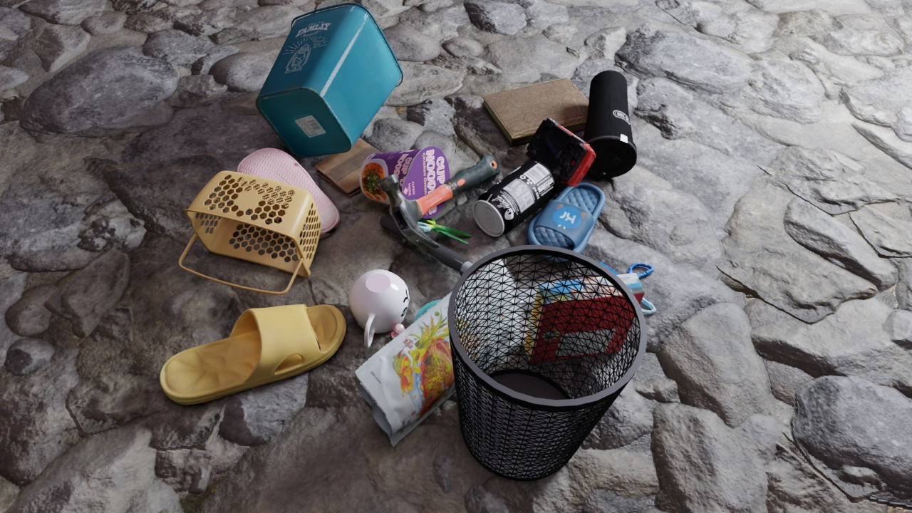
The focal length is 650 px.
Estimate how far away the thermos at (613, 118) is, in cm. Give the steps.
Edge pixels: (601, 71), (613, 177)
Physical span across the line of sight: about 20.5 cm
Span in pixels = sqrt((613 - 601)^2 + (177 - 71)^2) = 107 px
Distance = focal length * physical span / span in pixels = 650 * 20.5 / 107 = 124.5 cm
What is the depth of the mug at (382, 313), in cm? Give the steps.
Edge pixels: (368, 271), (368, 348)
Physical span across the line of sight: about 11.4 cm
Span in pixels = 348 - 271 = 77 px
Distance = focal length * physical span / span in pixels = 650 * 11.4 / 77 = 96.2 cm
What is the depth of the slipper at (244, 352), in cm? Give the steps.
Edge pixels: (159, 375), (345, 320)
Physical span across the line of sight: about 27.1 cm
Span in pixels = sqrt((345 - 159)^2 + (375 - 320)^2) = 194 px
Distance = focal length * physical span / span in pixels = 650 * 27.1 / 194 = 90.8 cm
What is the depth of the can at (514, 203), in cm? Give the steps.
Edge pixels: (478, 225), (550, 172)
Physical span across the line of sight: about 15.7 cm
Span in pixels = sqrt((550 - 478)^2 + (225 - 172)^2) = 89 px
Distance = focal length * physical span / span in pixels = 650 * 15.7 / 89 = 114.7 cm
